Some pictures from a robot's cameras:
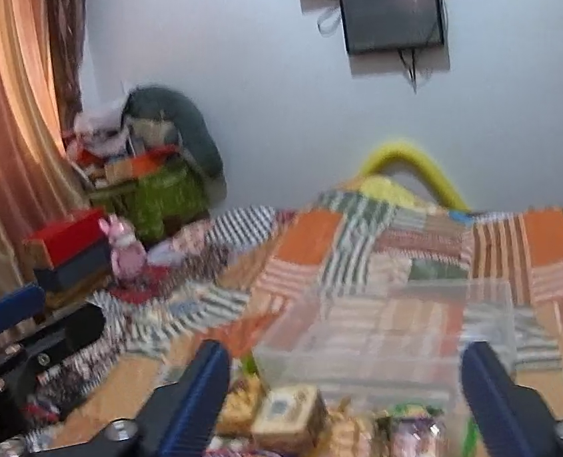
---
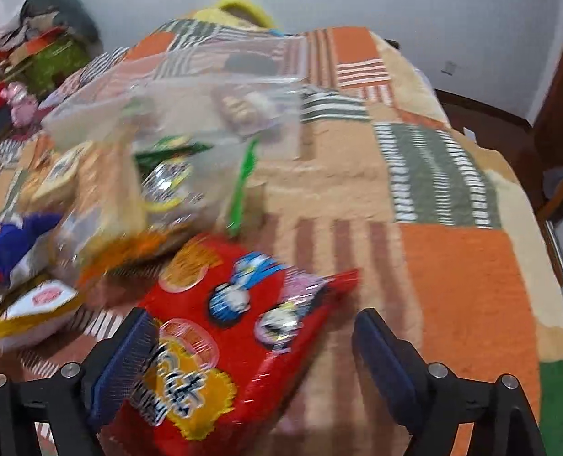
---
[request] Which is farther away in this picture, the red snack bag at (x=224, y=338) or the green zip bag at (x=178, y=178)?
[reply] The green zip bag is further away.
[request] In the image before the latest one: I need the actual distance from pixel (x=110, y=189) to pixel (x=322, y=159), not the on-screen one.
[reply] They're about 0.97 m apart.
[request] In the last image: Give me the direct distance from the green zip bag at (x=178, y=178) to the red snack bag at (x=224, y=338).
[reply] roughly 0.09 m
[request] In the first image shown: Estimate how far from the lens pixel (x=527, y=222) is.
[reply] Pixel (x=527, y=222) sits about 0.74 m away.
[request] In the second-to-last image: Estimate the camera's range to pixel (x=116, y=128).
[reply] Pixel (x=116, y=128) sits about 1.89 m away.
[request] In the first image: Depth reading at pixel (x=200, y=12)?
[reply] Roughly 1.77 m.
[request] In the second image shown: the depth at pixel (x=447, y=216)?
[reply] It's 0.18 m away.
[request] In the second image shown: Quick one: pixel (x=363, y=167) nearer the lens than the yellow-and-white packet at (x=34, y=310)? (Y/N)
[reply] N
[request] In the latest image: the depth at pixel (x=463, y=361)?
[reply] Looks like 0.11 m.
